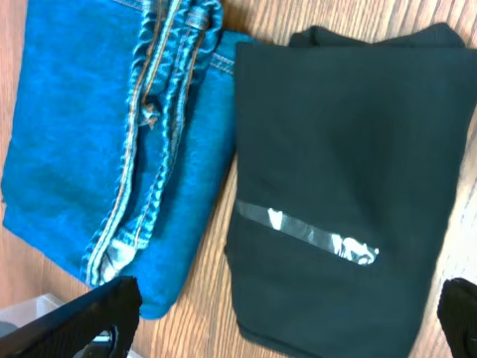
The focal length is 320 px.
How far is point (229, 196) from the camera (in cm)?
29.6
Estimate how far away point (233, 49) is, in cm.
23.9
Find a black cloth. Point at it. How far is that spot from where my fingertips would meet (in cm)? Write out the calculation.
Where the fingertips would meet: at (287, 296), depth ≈ 9.5 cm
Black cloth: at (356, 108), depth ≈ 19.4 cm
Forward = object depth - fingertip depth = 19.4 - 9.5 = 9.9 cm
Right of the fingertips ≈ 4.1 cm
Down from the fingertips ≈ -7.6 cm
Straight-line distance = √(forward² + right² + down²) = √(9.9² + 4.1² + (-7.6)²) = 13.1 cm
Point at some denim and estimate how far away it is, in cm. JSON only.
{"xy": [122, 144], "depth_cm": 28.0}
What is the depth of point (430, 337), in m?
0.238
